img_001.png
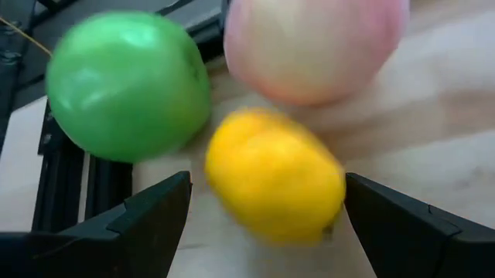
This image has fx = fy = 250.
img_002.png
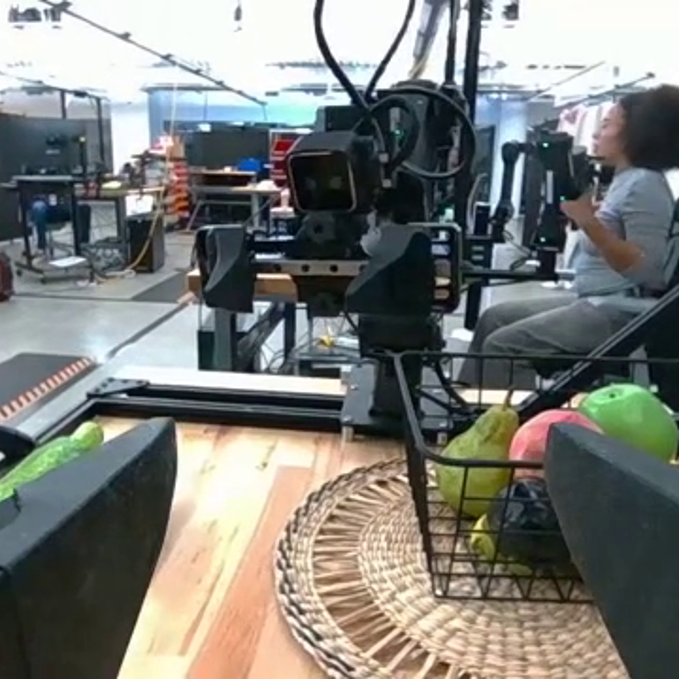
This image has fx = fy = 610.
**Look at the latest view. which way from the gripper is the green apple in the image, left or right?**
right

